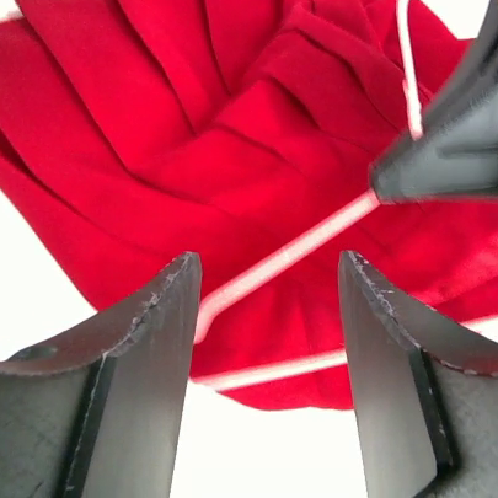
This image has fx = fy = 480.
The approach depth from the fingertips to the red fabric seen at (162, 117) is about 0.200 meters.
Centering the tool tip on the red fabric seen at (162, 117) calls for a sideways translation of 0.081 meters left.
